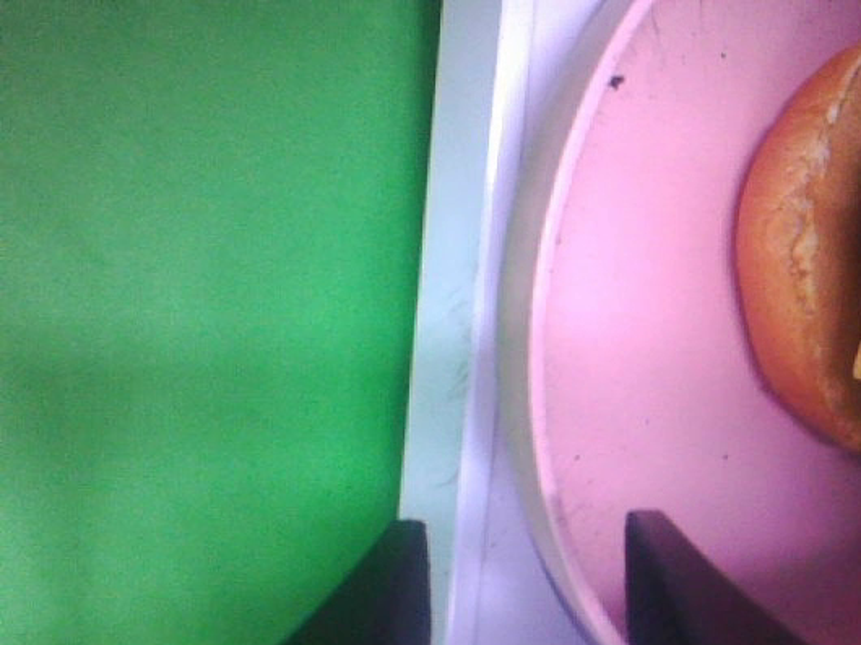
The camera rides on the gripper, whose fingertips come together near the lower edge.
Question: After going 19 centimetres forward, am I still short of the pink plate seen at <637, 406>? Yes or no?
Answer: No.

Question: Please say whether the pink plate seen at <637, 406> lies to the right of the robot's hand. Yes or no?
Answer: Yes.

